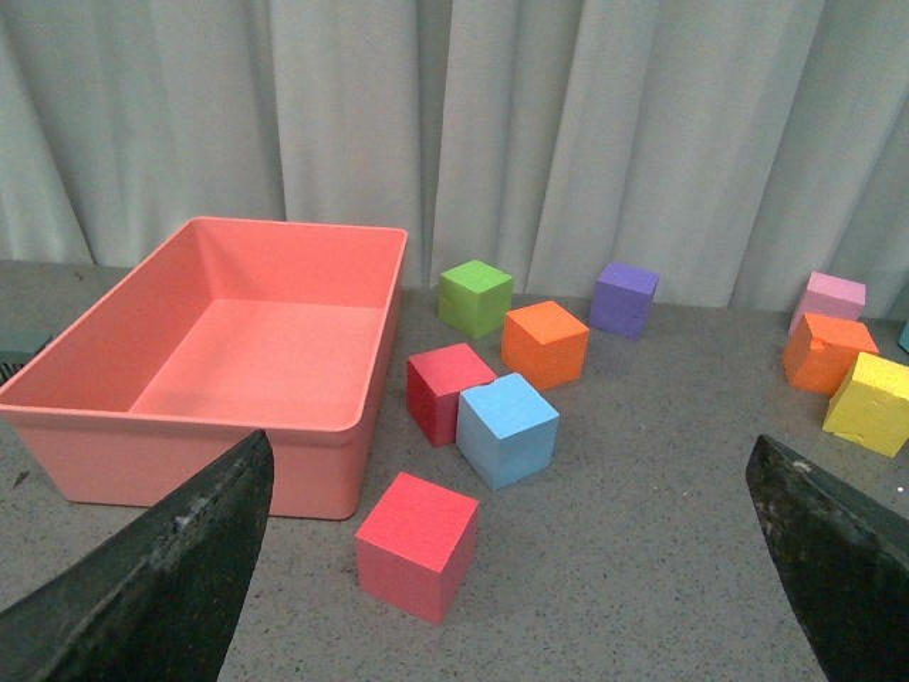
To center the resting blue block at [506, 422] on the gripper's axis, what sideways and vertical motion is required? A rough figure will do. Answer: right 30 mm, then down 196 mm
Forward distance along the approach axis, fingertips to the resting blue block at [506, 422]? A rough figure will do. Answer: 265 mm
